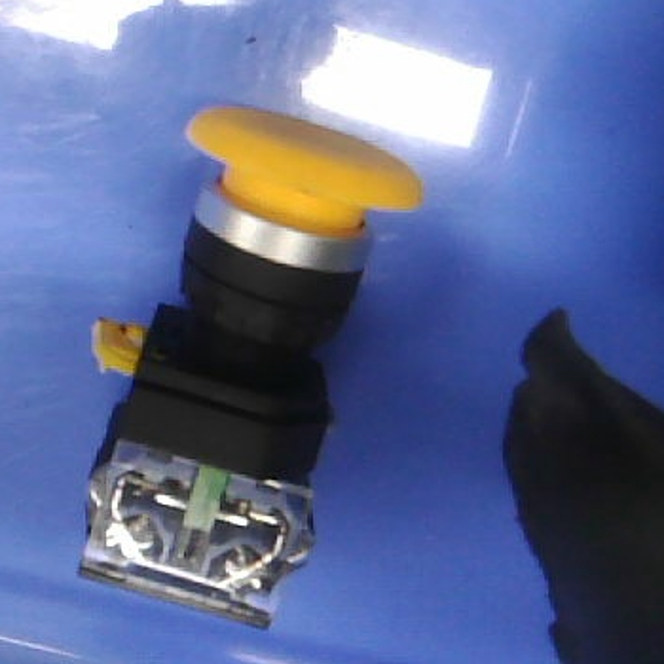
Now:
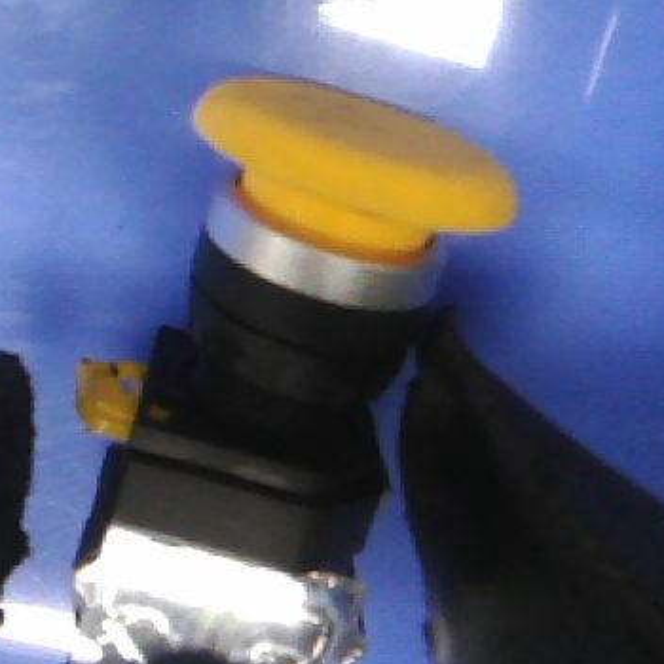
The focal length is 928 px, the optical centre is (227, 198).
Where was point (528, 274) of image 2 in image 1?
[447, 266]
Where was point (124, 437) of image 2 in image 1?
[131, 371]
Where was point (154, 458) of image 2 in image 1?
[154, 386]
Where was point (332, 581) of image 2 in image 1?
[288, 488]
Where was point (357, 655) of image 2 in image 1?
[306, 552]
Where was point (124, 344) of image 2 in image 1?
[131, 311]
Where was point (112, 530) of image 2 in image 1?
[120, 445]
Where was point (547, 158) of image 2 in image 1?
[458, 175]
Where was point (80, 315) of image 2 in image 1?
[96, 297]
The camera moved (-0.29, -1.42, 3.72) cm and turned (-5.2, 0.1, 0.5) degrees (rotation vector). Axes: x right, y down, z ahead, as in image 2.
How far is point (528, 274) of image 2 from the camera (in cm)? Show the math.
In image 1: (447, 266)
Lens distortion: small
Corrected for the turn = (447, 266) rotated by (5.2, -0.1, -0.5) degrees = (445, 180)
Shift in y = 180 - 274 = -94 px
Pixels from centre = 180 - 198 = -18 px
Depth = (focal length * move down - pixels from centre * move ahead) / shift = (928 * (-1.42) - (-18) * 3.72) / (-94) = (-1317.76 - (-66.96)) / (-94) = -1250.8 / (-94) = 13.3 cm
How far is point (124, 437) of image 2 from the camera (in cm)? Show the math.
In image 1: (131, 371)
Lens distortion: small
Corrected for the turn = (131, 371) rotated by (5.2, -0.1, -0.5) degrees = (132, 286)
Shift in y = 286 - 437 = -151 px
Pixels from centre = 286 - 198 = 88 px
Depth = (focal length * move down - pixels from centre * move ahead) / shift = (928 * (-1.42) - 88 * 3.72) / (-151) = (-1317.76 - 327.36) / (-151) = -1645.12 / (-151) = 10.9 cm
